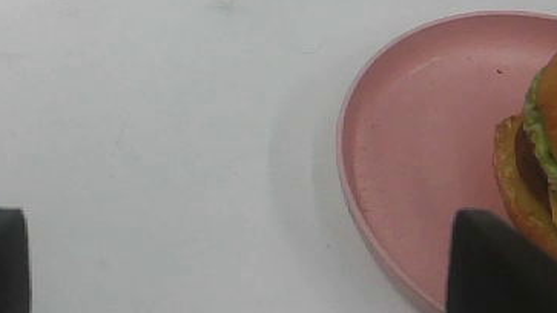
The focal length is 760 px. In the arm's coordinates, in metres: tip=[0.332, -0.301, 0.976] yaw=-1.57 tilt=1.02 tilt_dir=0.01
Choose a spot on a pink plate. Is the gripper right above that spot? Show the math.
Pink plate: pixel (425, 121)
Spot straight below the gripper: below the image
Error right in the image ≈ 0.107 m
Error up in the image ≈ 0.189 m
Image right, in the arm's axes = (cos(yaw), sin(yaw)) = (cos(-1.57), sin(-1.57)) = (0.001, -1.000)
Image up, in the arm's axes = (-sin(yaw), cos(yaw)) = (1.000, 0.001)
Move = error right * image right + error up * image up = 0.107 * (0.001, -1.000) + 0.189 * (1.000, 0.001) = (0.189, -0.107) m
Goal = tip + move = (0.332, -0.301) + (0.189, -0.107) = (0.521, -0.408) m
Length of the move = sqrt(0.189^2 + (-0.107)^2) = 0.217 m
Lined up (within 0.02 m)? 0.217 >= 0.02, so no
